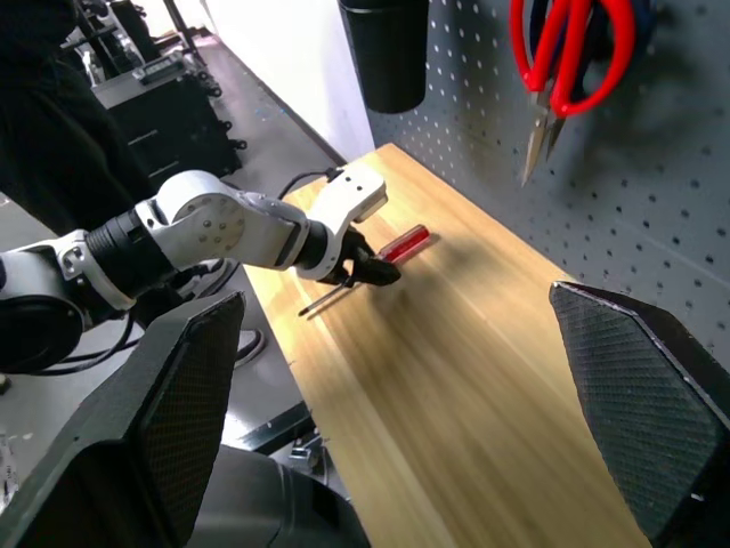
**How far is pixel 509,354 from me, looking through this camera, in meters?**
0.403m

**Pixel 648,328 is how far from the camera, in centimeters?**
7.1cm

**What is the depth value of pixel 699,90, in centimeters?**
24.7cm

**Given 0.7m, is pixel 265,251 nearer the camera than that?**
Yes

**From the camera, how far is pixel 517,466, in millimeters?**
337mm

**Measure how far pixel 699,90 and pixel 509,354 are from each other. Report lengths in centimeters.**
24.2cm

